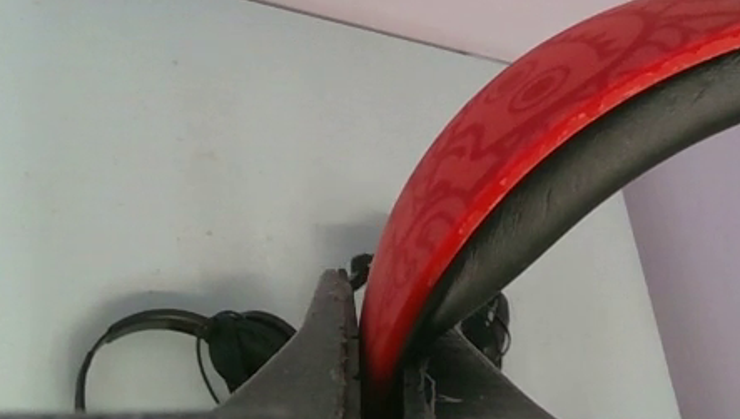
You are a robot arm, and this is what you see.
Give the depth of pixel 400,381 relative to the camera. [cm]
Pixel 400,381 sits about 9.7 cm away.

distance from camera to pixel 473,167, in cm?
Estimated at 9.6 cm.

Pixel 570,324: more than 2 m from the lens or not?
no

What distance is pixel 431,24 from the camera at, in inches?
It's about 32.0 in away.

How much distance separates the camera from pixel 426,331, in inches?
Estimated at 3.9 in.

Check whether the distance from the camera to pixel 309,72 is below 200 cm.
yes

